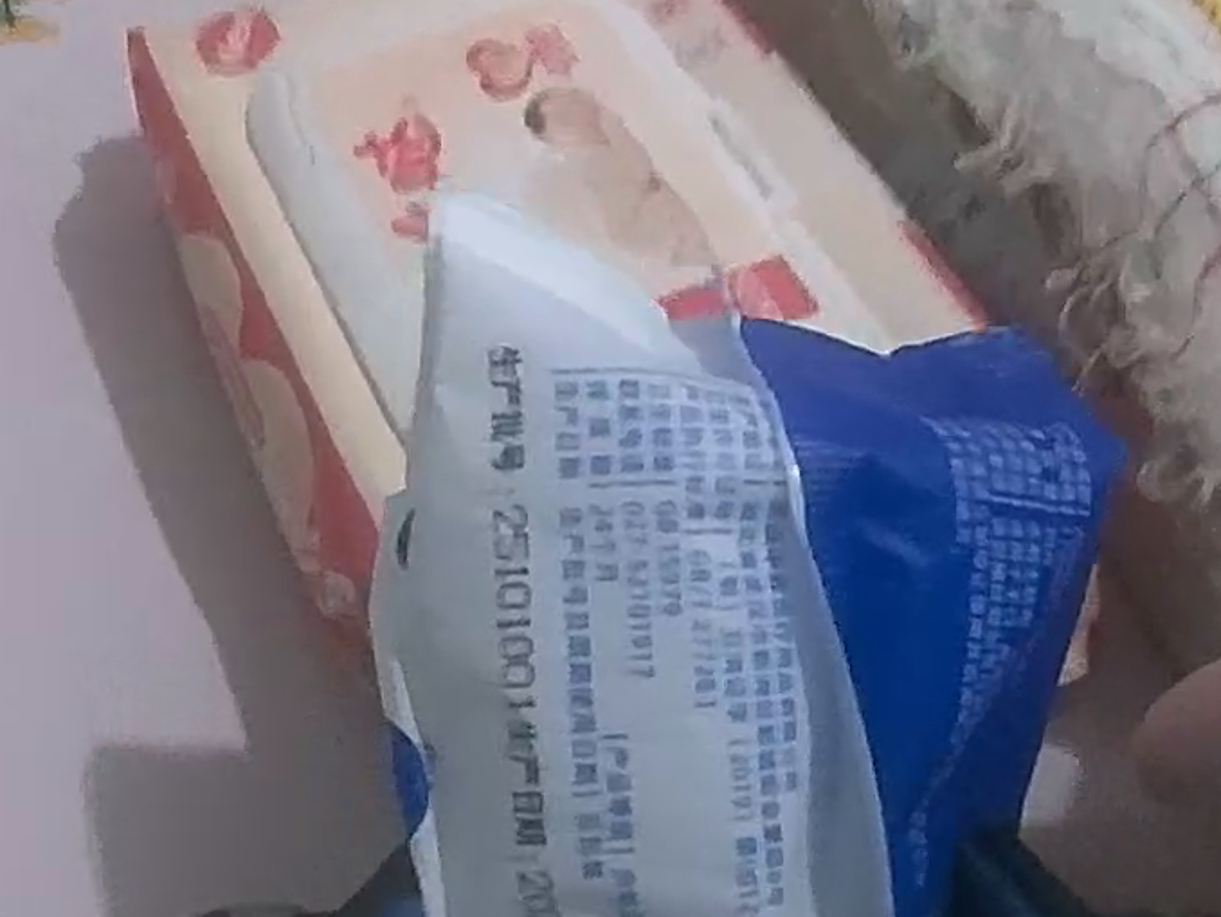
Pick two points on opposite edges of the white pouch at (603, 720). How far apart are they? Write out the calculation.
True size ≈ 4.2 cm
Endpoints: (393, 723), (857, 717)
Size in pixels = √((857 − 393)² + (723 − 717)²) = 464 px
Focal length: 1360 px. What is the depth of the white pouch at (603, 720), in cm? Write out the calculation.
Distance from the camera = focal length × true size ÷ size in pixels = 1360 × 4.2 ÷ 464 = 12.3 cm
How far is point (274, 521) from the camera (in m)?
0.23
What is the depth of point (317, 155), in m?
0.21
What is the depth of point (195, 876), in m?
0.20
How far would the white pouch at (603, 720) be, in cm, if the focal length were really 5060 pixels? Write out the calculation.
Distance from the camera = focal length × true size ÷ size in pixels = 5060 × 4.2 ÷ 464 = 45.8 cm
